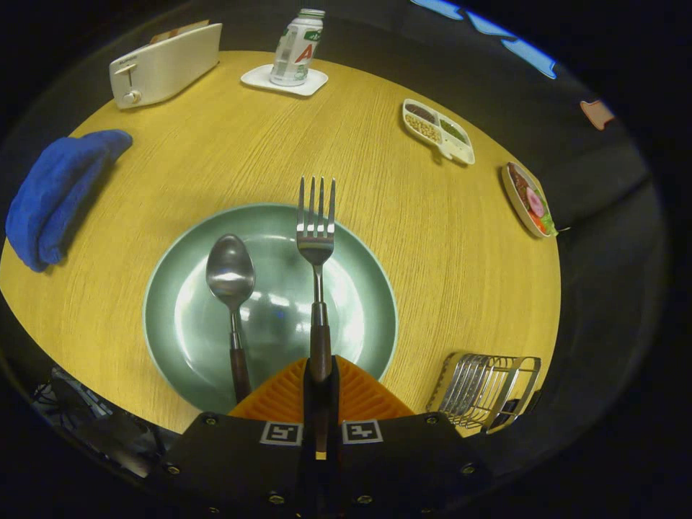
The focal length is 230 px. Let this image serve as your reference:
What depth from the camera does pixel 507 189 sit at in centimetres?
39.7

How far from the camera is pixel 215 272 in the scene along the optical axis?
14.5cm

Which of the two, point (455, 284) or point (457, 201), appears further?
point (457, 201)

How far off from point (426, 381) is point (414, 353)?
0.049 meters

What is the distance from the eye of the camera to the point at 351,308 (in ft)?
0.647

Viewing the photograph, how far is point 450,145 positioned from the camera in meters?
0.359

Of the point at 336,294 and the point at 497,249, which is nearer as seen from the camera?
the point at 336,294

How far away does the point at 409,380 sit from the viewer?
21.3cm

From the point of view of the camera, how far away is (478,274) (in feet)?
0.966

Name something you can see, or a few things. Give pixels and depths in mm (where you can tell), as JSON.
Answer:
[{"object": "white square coaster", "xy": [259, 77]}, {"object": "crumpled blue fuzzy cloth", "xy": [55, 194]}, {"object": "counter", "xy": [433, 238], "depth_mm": 278}, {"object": "plate", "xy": [181, 346], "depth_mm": 133}, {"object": "small bottle", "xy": [298, 47]}, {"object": "cream boxy toaster", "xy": [165, 65]}]

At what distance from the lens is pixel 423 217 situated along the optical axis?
0.281m

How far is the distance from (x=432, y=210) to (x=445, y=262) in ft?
0.267

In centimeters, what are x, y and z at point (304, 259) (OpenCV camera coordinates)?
(-3.5, 0.0, 19.4)

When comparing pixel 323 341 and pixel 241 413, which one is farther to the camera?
pixel 323 341

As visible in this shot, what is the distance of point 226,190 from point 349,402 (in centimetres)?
21.8

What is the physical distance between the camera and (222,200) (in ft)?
0.617

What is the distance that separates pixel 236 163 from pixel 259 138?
0.053 m

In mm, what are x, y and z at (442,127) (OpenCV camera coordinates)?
(207, -311, 372)
